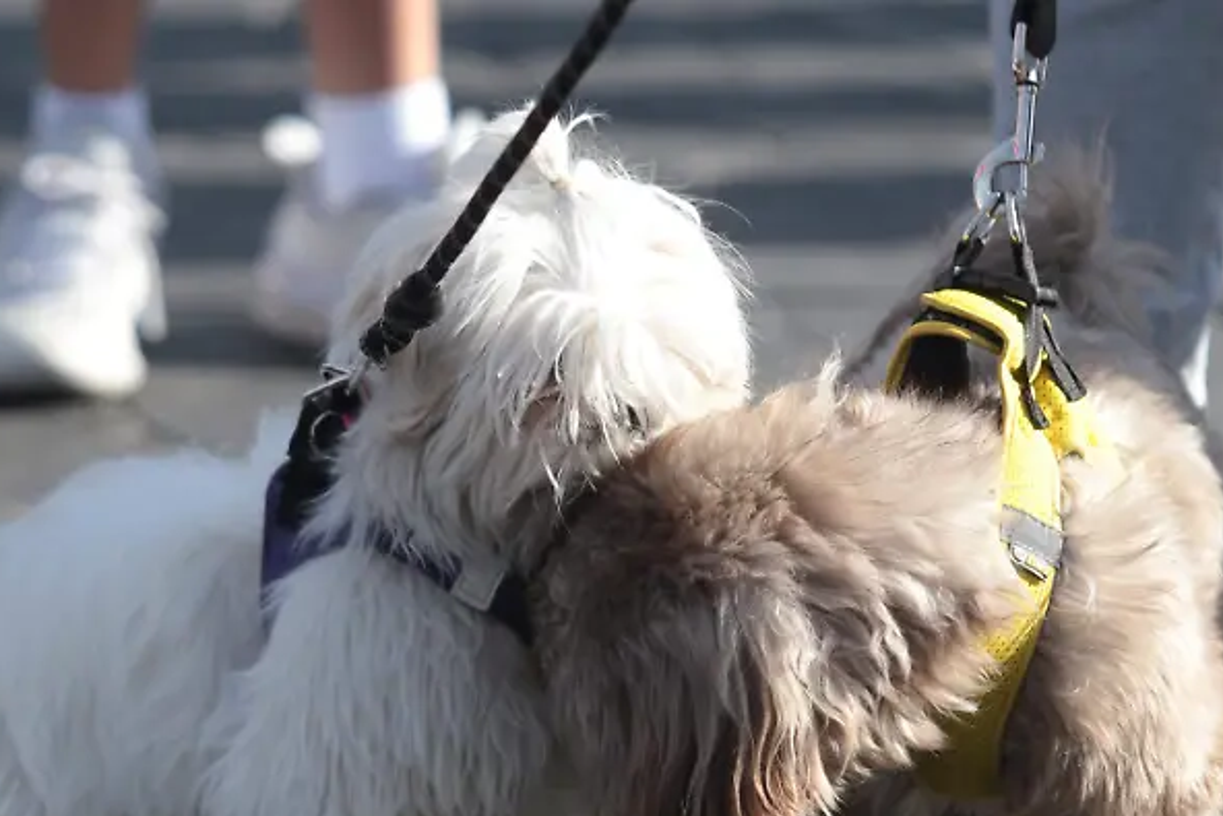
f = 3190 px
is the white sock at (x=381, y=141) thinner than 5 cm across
No
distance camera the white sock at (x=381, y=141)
Around 180 cm
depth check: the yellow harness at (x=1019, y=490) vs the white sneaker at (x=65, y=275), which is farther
The white sneaker
